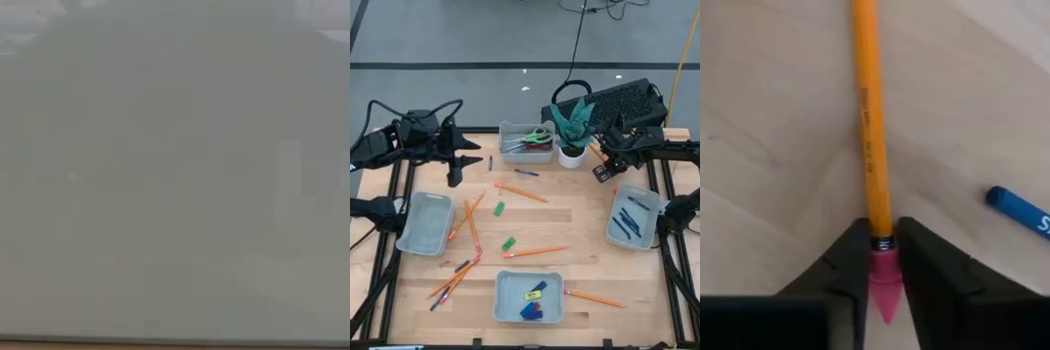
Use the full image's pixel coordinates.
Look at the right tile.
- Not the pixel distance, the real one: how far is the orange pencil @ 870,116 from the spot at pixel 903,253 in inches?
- About 1.7 in, straight-line.
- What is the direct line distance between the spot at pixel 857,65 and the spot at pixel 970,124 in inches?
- About 1.6 in, straight-line.
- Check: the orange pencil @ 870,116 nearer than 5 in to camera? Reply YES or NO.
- YES
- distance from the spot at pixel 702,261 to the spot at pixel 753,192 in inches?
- Somewhere around 1.0 in.
